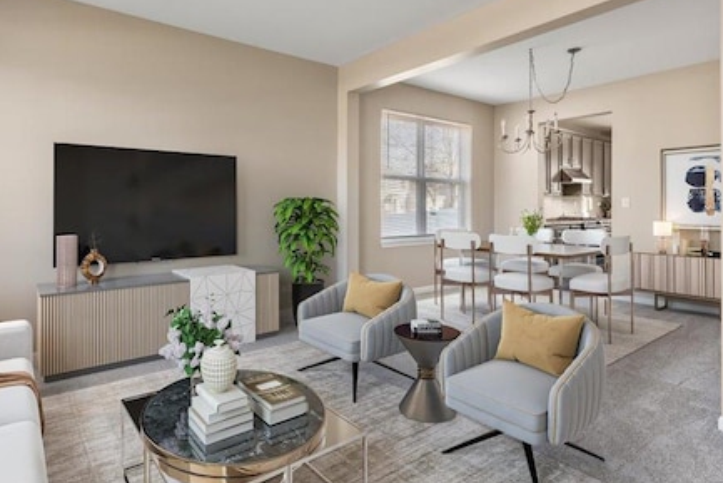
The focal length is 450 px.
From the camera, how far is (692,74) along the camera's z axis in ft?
18.5

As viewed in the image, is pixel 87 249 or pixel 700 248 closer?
pixel 87 249

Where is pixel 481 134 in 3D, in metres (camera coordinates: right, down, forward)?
(1.93, -1.78, 7.47)

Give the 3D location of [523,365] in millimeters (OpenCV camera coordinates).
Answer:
(842, 642, 2546)

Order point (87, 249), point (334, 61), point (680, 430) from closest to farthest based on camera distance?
point (680, 430) → point (87, 249) → point (334, 61)

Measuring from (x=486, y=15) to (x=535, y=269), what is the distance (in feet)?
9.29

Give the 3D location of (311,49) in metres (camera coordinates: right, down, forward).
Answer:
(-0.57, -2.13, 4.77)

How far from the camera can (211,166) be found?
430 centimetres

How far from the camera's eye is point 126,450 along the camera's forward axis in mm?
2405

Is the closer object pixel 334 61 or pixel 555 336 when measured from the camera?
pixel 555 336

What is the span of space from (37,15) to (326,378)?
3.70 meters

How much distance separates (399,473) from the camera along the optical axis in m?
2.31

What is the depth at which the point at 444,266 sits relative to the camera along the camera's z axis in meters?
5.83

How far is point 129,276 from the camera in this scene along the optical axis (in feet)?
12.7

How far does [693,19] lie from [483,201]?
371cm

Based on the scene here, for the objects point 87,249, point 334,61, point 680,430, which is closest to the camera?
point 680,430

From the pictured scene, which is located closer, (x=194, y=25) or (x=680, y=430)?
(x=680, y=430)

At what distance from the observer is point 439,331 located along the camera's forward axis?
2899mm

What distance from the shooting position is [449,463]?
2423mm

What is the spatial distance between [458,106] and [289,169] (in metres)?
3.32

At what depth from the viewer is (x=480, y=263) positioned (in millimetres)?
5786

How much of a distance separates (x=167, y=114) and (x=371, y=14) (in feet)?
6.97

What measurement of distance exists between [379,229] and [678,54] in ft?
12.8
